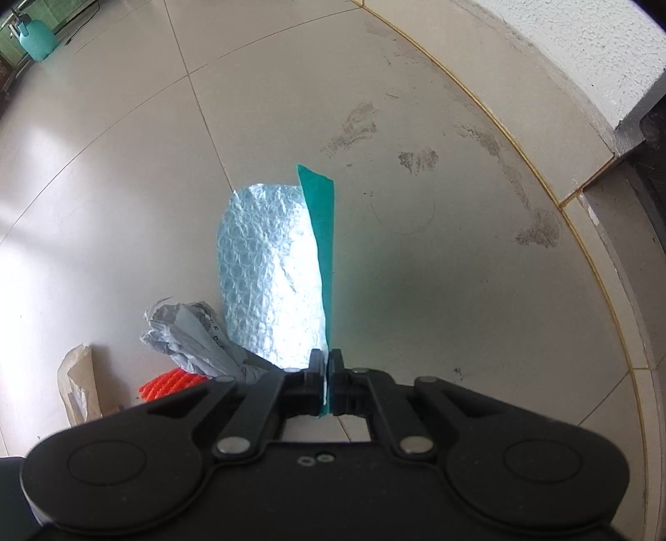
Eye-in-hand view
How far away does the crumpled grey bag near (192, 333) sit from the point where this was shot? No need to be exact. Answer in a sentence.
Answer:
It's roughly 0.17 m from the lens.
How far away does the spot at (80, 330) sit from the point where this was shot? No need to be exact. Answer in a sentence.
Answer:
It's roughly 0.25 m from the lens.
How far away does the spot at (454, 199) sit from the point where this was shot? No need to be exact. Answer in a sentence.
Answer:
It's roughly 0.24 m from the lens.
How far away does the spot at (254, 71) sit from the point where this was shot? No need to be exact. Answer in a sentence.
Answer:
It's roughly 0.29 m from the lens.
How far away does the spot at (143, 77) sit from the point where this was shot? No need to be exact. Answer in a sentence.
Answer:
It's roughly 0.32 m from the lens.
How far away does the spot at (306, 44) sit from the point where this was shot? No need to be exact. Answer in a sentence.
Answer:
It's roughly 0.29 m from the lens.
